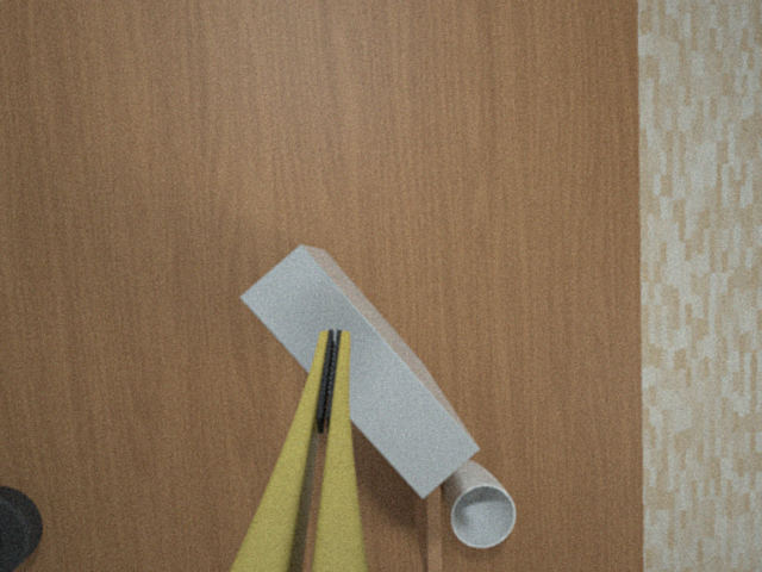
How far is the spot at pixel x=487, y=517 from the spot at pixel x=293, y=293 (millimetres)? 347 mm
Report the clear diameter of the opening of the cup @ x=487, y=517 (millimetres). 60 mm
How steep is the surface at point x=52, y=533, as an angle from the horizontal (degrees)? 0°
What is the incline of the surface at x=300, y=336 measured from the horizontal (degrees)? 0°
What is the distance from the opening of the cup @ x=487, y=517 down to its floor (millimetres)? 61 mm
